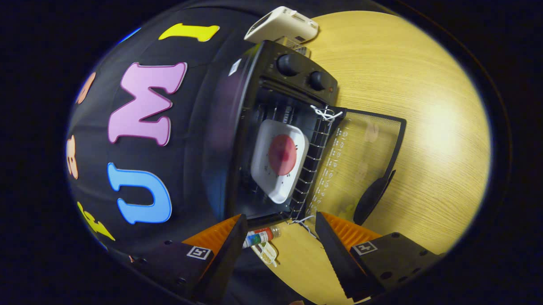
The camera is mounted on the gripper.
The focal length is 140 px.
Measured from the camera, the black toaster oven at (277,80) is 6.5 in away.
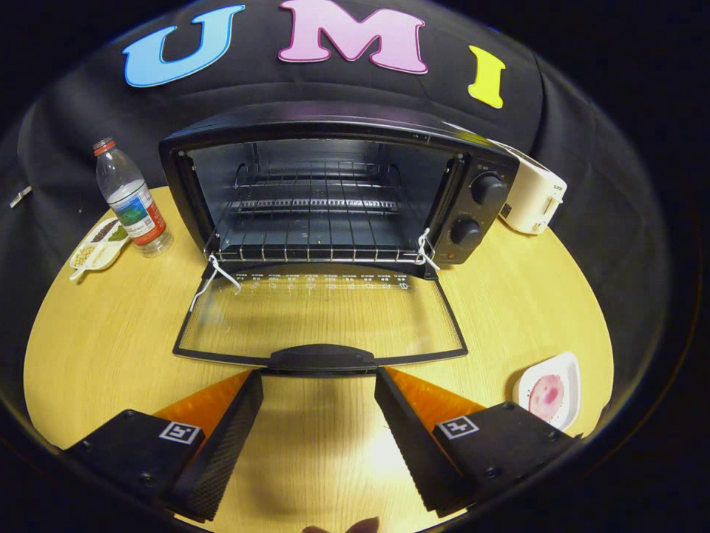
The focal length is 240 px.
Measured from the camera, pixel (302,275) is 11.5 in away.
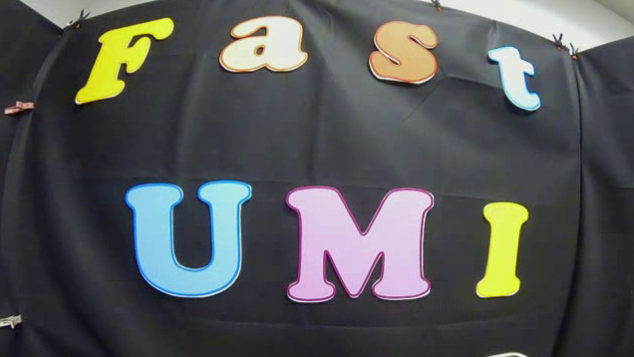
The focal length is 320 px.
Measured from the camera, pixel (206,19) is 34.0 in away.
